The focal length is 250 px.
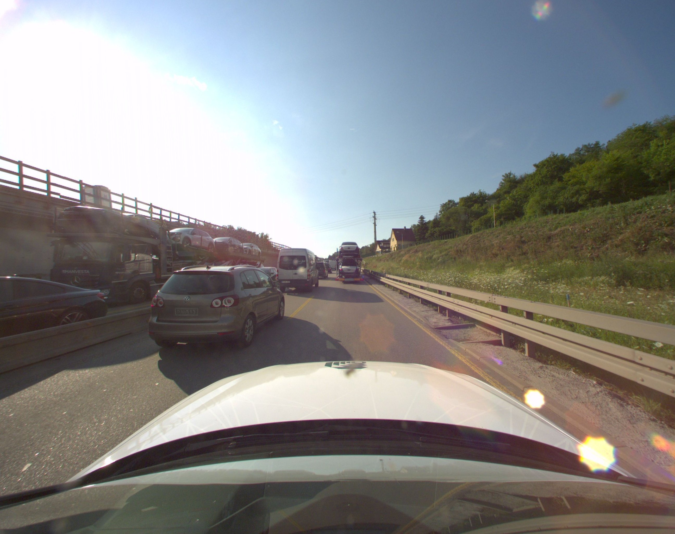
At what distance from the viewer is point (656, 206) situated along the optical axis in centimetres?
1508

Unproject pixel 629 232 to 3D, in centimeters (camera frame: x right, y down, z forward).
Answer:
(1673, -186, 1469)

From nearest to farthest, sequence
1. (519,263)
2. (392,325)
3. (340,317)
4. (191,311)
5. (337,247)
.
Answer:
1. (191,311)
2. (392,325)
3. (340,317)
4. (519,263)
5. (337,247)

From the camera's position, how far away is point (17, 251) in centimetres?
1278

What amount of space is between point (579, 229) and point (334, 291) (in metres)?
19.3

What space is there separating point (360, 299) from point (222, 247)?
12354 mm

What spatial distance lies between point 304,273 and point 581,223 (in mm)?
21505

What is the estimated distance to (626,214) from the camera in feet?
52.3

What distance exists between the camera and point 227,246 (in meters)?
19.7

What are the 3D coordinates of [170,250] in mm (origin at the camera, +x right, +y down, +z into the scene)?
(-8539, -721, 12580)

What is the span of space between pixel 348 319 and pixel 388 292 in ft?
23.1

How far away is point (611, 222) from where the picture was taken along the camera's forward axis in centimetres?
1711

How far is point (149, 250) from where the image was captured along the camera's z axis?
37.3 ft

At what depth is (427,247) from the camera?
47.0 meters

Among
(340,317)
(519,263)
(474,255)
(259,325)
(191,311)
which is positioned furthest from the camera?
(474,255)

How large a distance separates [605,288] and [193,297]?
46.5ft

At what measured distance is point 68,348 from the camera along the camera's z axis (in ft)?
14.9

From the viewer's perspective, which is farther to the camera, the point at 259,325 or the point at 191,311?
the point at 259,325

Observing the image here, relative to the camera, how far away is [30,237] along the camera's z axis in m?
13.4

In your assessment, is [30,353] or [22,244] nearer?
[30,353]

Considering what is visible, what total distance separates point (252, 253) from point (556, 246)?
83.7ft

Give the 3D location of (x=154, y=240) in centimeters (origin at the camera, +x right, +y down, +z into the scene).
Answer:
(-860, -112, 1158)

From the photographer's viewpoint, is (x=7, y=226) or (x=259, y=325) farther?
(x=7, y=226)
